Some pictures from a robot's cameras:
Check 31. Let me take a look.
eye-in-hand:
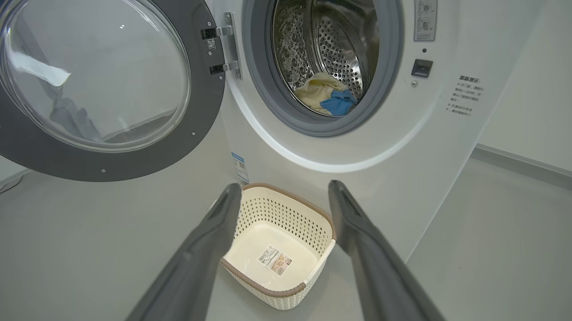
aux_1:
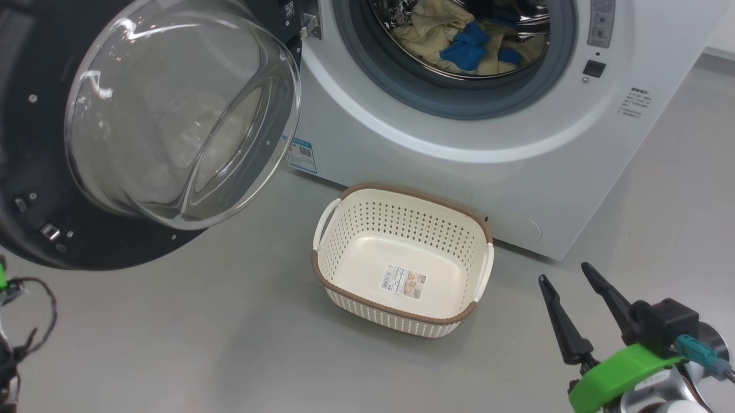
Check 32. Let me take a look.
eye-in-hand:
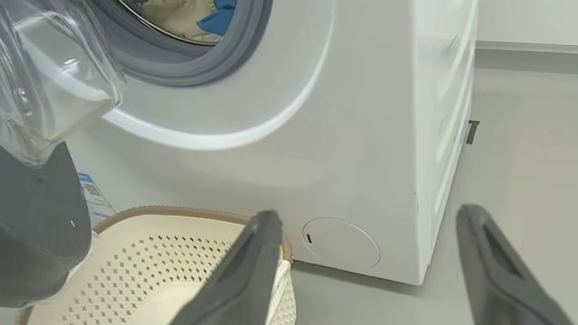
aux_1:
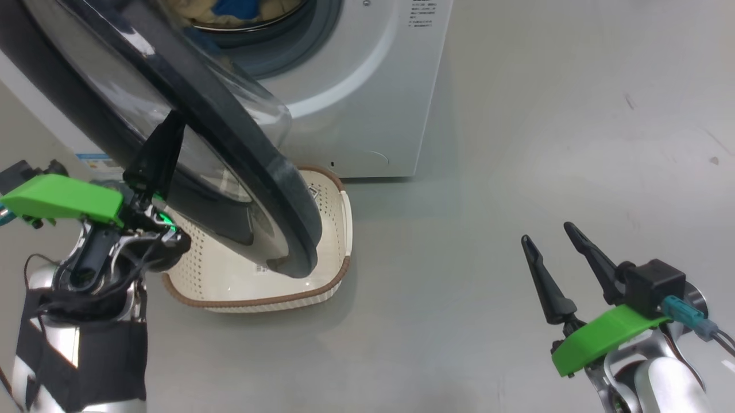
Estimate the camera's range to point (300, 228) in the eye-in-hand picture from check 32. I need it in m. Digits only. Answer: 0.601
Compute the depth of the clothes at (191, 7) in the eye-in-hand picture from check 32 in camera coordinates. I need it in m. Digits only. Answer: 0.621
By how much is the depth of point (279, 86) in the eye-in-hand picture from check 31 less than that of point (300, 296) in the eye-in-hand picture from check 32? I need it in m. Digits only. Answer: 0.088
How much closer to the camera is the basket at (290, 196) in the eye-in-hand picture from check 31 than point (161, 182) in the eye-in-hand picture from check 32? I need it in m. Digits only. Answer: 0.093
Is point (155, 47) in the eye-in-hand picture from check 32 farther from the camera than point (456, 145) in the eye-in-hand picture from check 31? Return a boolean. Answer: true
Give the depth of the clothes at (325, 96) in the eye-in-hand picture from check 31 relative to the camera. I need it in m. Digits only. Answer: 0.567
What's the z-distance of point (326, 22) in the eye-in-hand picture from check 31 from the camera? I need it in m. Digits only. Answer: 0.633
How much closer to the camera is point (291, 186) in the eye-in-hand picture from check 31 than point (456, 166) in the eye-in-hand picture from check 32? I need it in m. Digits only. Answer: 0.116
